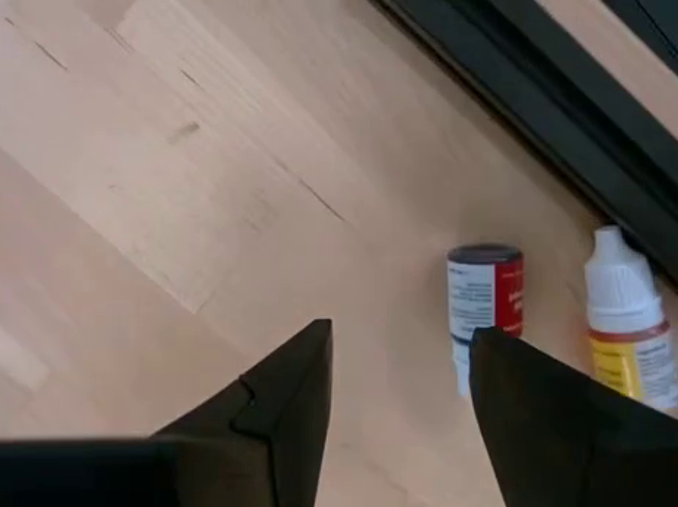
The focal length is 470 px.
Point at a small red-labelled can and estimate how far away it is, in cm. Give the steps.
Position in the image: (483, 309)
Edge pixels: (448, 319), (522, 319)
Size in pixels = 522 - 448 = 74 px
Real size ≈ 1.8 cm
Depth = focal length · real size / size in pixels = 470 · 1.8 / 74 = 11.4 cm
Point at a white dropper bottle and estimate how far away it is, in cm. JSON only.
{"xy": [626, 327], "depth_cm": 11.4}
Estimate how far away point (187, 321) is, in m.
0.143
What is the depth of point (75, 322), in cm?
14.7
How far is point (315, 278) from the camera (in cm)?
13.6
